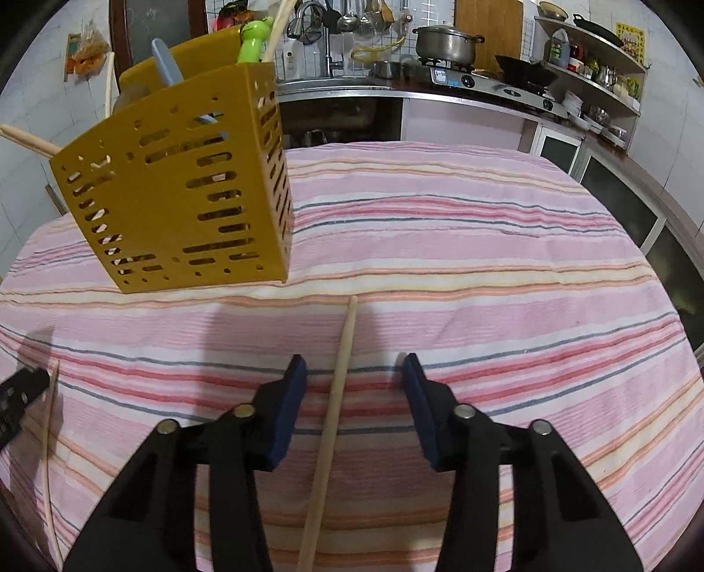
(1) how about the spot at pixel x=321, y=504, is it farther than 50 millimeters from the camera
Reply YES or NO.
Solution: YES
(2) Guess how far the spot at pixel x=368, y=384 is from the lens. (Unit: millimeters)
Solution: Roughly 122 millimeters from the viewpoint.
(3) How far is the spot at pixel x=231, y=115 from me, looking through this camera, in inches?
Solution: It's 3.6 inches away.
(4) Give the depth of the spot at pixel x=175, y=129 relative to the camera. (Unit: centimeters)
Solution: It's about 9.0 centimeters away.
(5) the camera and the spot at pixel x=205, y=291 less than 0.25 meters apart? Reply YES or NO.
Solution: YES
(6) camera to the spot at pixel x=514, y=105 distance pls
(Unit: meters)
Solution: Estimated at 0.737 meters.
